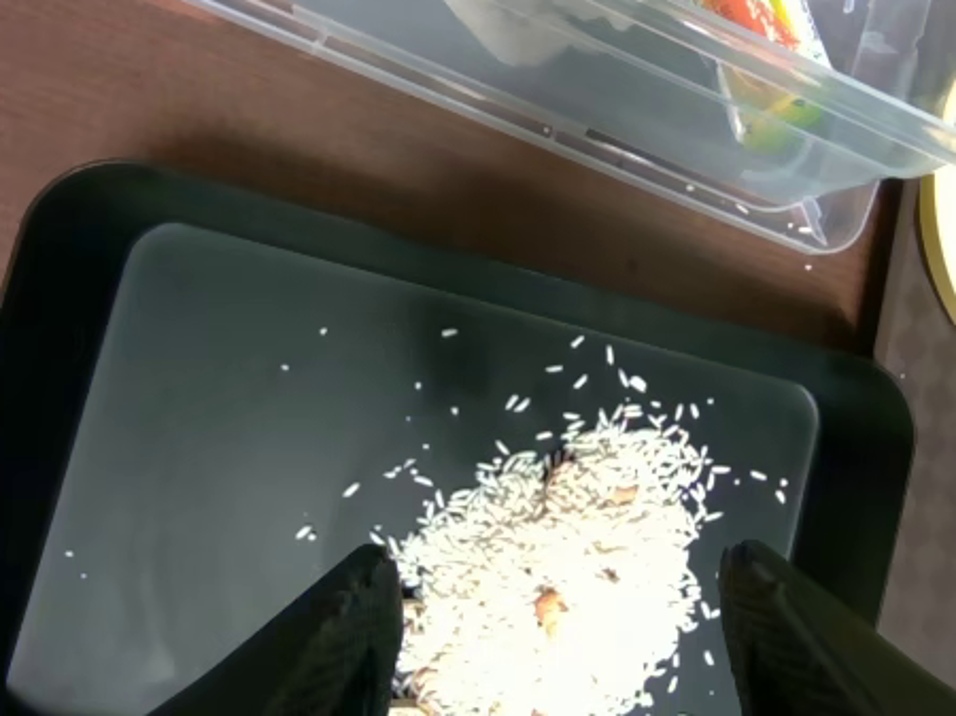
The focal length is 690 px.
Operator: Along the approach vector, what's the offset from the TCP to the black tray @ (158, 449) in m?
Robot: About 0.108 m.
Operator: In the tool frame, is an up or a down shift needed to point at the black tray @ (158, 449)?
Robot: Down.
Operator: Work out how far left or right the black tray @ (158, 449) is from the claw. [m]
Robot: Left 0.124 m.
